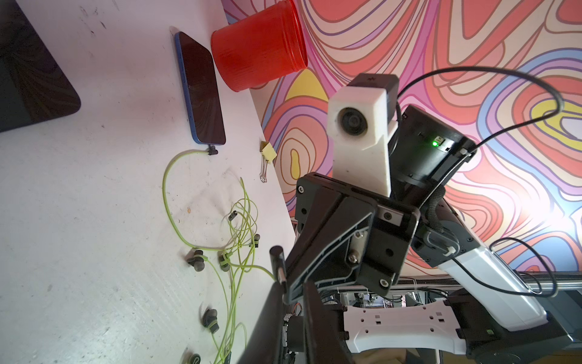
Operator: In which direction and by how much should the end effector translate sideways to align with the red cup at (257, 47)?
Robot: 58 mm left
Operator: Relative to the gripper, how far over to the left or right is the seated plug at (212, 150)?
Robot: 124 mm left
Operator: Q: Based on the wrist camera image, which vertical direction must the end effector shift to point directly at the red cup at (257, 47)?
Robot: up
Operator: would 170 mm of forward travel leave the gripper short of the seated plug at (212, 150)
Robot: yes
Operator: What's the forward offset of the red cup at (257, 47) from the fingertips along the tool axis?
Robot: 343 mm
